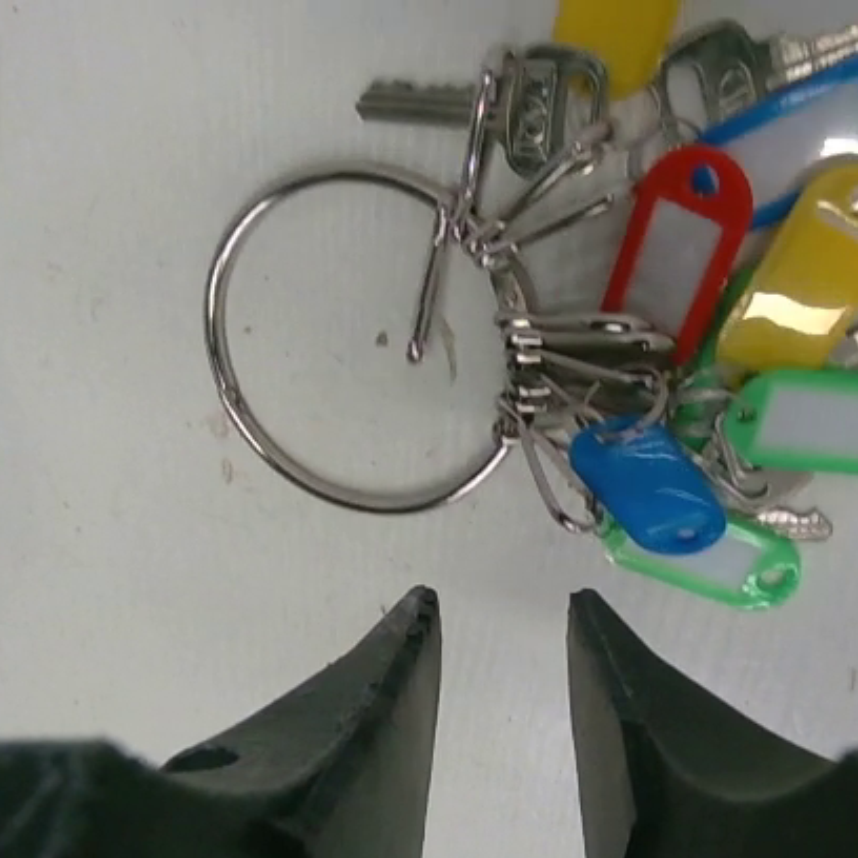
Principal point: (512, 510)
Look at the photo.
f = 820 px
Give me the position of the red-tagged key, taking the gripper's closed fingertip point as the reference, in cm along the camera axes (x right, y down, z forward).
(3.5, -7.2, 1.1)

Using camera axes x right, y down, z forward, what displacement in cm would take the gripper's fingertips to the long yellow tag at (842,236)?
(6.5, -7.0, 0.7)

